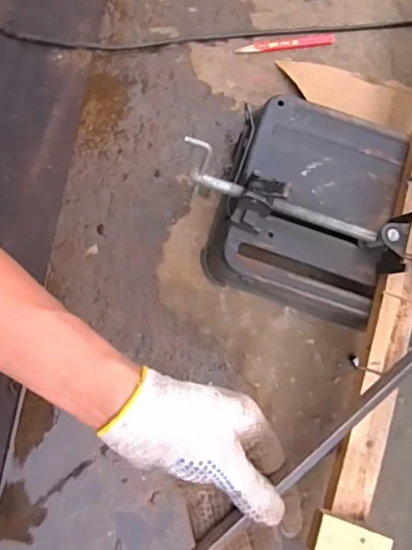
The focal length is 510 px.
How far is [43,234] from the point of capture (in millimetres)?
654

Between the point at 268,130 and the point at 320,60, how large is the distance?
0.185m

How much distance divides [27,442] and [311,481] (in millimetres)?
364

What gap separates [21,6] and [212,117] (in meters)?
0.318

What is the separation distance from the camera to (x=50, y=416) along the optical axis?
2.120 ft

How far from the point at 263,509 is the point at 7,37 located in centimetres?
65.4

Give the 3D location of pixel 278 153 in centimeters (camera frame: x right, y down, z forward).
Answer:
(9.3, -15.8, 65.0)

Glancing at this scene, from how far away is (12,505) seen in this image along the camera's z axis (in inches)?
25.48

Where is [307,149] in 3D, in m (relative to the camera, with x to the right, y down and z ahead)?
(0.131, -0.164, 0.656)

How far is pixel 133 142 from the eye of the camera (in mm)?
696

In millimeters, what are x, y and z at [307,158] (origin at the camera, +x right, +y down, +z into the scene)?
(130, -153, 656)

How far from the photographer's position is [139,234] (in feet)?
2.270

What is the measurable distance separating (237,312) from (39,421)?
288mm

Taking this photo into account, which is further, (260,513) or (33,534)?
(33,534)

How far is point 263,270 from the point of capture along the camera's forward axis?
0.636 metres

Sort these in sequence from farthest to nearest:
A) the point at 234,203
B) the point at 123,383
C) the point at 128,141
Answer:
the point at 128,141 > the point at 234,203 > the point at 123,383

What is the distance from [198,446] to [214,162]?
44.4 centimetres

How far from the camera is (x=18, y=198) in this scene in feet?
2.119

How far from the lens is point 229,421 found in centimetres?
37.1

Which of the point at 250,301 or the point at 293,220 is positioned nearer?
the point at 293,220

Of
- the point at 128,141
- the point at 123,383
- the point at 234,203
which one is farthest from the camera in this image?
the point at 128,141

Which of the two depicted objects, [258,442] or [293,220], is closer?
[258,442]

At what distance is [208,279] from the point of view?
2.295ft
